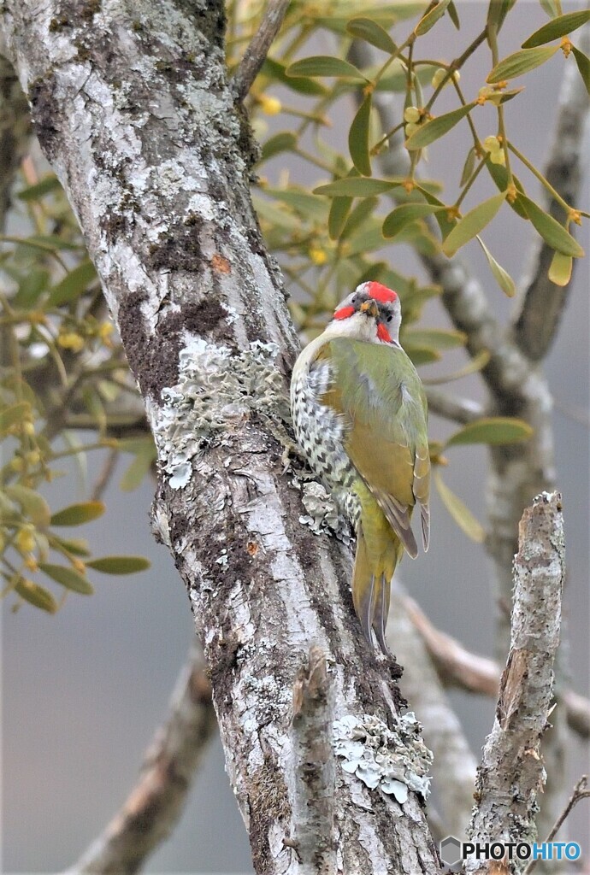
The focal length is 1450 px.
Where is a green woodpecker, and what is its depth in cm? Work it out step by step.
Position in the image: (367, 437)
Edge pixels: (359, 285), (385, 650)
Size in pixels = √((385 - 359)² + (650 - 285)²) = 366 px
Real size ≈ 26.0 cm
Depth = focal length · real size / size in pixels = 1450 · 26.0 / 366 = 103.0 cm
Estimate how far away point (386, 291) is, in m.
1.169
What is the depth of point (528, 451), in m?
1.359
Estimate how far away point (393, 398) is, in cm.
106.3
